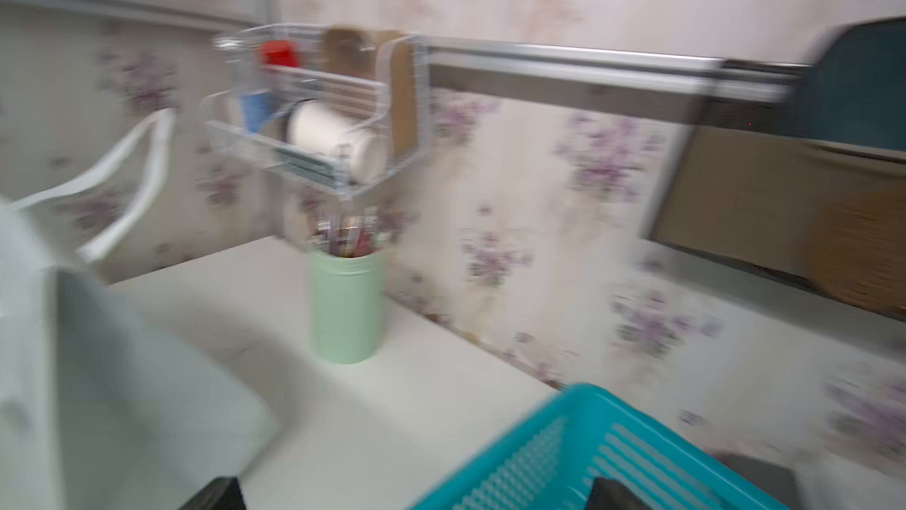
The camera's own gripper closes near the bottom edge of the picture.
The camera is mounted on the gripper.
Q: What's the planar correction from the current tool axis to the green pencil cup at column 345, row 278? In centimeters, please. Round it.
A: 8 centimeters to the left, then 11 centimeters down
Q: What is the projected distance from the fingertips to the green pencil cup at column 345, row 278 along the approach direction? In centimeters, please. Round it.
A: 35 centimeters
